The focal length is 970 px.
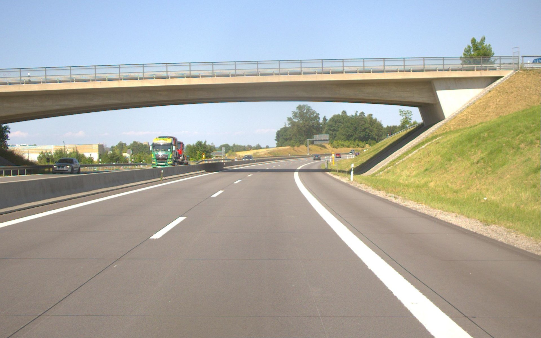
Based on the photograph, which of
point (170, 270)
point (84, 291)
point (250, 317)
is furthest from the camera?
point (170, 270)

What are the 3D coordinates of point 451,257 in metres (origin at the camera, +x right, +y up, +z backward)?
(2.76, -1.37, -14.59)

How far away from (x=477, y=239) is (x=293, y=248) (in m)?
3.99

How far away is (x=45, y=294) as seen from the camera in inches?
407

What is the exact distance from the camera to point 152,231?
18.6 meters

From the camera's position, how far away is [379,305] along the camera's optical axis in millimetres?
9808

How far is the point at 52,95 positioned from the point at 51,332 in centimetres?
7270

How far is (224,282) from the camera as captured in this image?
1148 cm

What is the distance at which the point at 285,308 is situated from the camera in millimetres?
9548

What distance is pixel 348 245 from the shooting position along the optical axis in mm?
16365

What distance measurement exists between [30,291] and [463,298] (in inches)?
186

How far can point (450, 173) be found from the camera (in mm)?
53113

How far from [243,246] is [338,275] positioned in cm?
370

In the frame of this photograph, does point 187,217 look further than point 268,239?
Yes

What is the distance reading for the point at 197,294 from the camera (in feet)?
34.5

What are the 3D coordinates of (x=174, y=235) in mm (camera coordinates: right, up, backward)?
(-1765, -1294, -18018)

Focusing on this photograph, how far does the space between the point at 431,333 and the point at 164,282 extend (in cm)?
400

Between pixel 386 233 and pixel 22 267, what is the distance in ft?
26.2

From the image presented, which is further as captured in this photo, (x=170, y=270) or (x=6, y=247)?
(x=6, y=247)

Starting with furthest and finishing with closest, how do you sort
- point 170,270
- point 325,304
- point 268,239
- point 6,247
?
point 268,239 > point 6,247 > point 170,270 > point 325,304

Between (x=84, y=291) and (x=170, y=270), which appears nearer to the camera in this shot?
(x=84, y=291)

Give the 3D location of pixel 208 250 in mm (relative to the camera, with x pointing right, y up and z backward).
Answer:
(-971, -1364, -15656)

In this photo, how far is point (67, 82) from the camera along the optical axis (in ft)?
252
